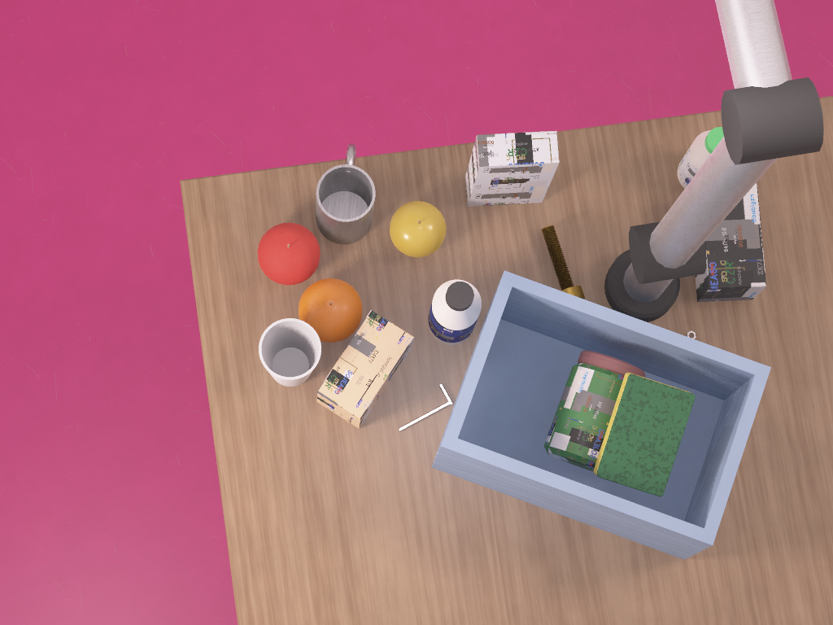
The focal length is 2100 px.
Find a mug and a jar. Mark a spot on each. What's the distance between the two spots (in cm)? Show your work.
Mug: pixel (345, 202), depth ≈ 240.8 cm
Jar: pixel (586, 408), depth ≈ 224.1 cm
Gap across the image ≈ 34.9 cm
Depth gap = 240.8 - 224.1 = 16.7 cm
Straight-line distance = sqrt(gap across the image^2 + depth gap^2) = sqrt(34.9^2 + 16.7^2) = 38.7 cm
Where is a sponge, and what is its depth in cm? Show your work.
Position in the image: (643, 434)
Opposite edges: (627, 486), (661, 382)
Size in pixels = sqrt((661 - 627)^2 + (486 - 382)^2) = 109 px
True size ≈ 11.5 cm
Depth = focal length * true size / size in pixels = 2100 * 11.5 / 109 = 221.6 cm
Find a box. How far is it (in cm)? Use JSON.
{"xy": [734, 255], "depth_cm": 234.8}
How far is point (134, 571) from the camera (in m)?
3.19
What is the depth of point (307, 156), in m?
3.34
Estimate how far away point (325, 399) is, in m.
2.31
